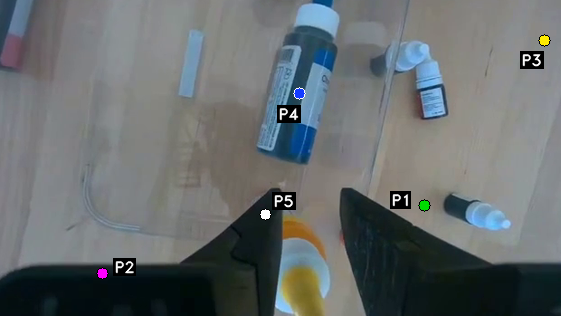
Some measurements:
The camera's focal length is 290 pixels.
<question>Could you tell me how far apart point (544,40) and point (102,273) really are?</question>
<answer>0.328 metres</answer>
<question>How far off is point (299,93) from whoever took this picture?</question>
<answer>0.166 metres</answer>
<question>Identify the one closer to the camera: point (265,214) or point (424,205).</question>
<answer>point (265,214)</answer>
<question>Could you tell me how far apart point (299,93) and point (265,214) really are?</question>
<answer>0.101 metres</answer>
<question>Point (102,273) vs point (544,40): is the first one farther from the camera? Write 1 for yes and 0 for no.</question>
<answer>0</answer>
